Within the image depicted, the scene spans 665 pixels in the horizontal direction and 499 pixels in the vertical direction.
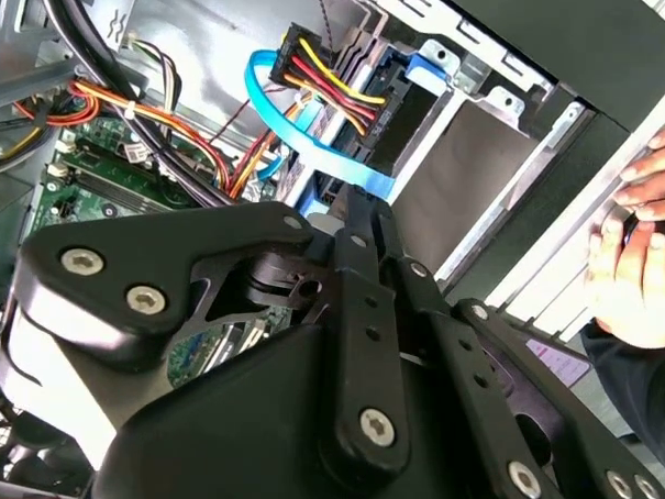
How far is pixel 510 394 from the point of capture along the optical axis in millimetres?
108

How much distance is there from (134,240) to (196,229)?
1.4cm

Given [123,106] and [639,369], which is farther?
[639,369]

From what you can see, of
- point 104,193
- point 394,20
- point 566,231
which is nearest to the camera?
point 394,20

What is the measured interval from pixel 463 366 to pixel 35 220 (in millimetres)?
376

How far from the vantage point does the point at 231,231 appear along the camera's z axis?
9.7 cm

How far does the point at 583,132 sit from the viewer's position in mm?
174

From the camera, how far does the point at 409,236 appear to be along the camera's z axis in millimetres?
314

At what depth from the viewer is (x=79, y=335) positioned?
0.066m

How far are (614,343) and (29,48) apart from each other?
557 mm

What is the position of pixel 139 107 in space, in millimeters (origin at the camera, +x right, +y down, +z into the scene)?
(-102, -75, 227)

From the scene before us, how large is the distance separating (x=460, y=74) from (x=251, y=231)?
0.125m

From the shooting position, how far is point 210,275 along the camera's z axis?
92 millimetres

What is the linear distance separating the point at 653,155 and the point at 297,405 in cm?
41.3

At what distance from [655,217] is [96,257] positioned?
16.72 inches

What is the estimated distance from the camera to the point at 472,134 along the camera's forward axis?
0.282 metres

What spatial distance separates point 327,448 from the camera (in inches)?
2.48

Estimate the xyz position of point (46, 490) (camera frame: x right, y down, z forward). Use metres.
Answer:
(-0.195, 0.164, 0.294)

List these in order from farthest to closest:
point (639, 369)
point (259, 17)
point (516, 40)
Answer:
1. point (639, 369)
2. point (259, 17)
3. point (516, 40)

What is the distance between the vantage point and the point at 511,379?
10.7 centimetres

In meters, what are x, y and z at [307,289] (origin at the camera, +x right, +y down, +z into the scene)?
(-0.007, 0.011, 0.117)

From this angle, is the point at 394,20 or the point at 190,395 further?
the point at 394,20

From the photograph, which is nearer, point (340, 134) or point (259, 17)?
point (340, 134)
